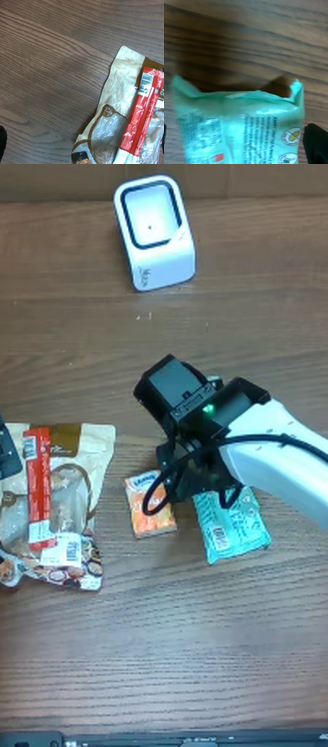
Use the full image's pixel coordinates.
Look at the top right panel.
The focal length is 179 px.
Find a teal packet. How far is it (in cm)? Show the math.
Position in the image: (242, 127)
Endpoints: (178, 121), (303, 119)
Span in pixels = √((303 - 178)² + (121 - 119)²) = 125 px
Actual span ≈ 7.0 cm
Distance = focal length × actual span / span in pixels = 179 × 7.0 / 125 = 10.0 cm
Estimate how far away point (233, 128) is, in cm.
10.0
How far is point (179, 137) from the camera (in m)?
0.128
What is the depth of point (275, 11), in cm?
11.3
